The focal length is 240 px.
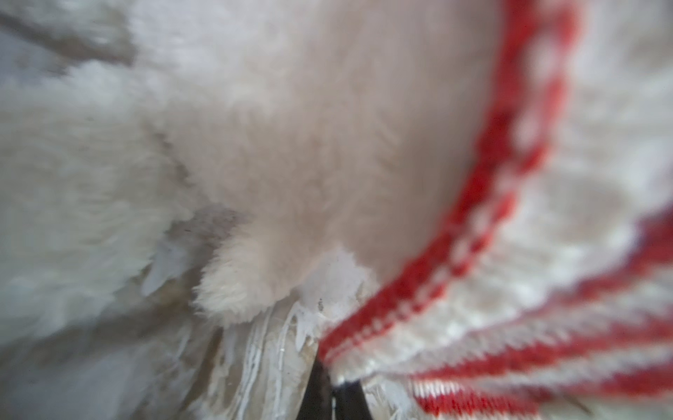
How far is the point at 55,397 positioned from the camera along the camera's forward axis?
0.082m

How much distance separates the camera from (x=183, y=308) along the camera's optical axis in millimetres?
121

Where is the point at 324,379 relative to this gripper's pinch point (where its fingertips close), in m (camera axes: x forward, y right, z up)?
(-0.021, -0.001, 0.005)

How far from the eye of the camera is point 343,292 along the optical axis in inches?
8.58

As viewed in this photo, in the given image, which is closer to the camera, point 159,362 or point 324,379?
point 324,379

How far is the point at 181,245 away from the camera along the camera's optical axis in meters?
0.133

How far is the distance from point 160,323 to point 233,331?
0.120ft

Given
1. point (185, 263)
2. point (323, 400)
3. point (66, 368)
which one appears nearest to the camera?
point (323, 400)

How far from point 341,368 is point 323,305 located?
0.395ft

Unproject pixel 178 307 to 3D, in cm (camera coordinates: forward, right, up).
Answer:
(12.0, -7.7, -4.1)

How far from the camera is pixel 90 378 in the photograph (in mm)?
89

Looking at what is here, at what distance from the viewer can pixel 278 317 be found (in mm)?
158

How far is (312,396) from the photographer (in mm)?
66

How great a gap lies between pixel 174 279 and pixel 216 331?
0.112 ft

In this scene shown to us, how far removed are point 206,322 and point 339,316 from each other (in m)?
0.107

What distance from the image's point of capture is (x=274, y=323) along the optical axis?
0.155 m

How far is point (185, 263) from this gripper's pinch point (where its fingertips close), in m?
0.092

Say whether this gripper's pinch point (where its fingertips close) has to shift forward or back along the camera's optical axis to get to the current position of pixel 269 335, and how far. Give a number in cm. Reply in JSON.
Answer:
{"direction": "forward", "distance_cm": 5.4}

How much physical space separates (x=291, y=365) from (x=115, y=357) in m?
0.090

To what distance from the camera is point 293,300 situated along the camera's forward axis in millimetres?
173

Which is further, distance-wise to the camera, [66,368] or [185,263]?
[185,263]

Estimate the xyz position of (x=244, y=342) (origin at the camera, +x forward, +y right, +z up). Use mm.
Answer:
(136, -50, -65)

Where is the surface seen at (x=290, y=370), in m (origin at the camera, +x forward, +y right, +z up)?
(0.149, -0.026, -0.088)

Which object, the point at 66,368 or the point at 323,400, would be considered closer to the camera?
the point at 323,400

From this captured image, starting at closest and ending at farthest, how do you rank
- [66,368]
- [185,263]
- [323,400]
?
[323,400]
[66,368]
[185,263]
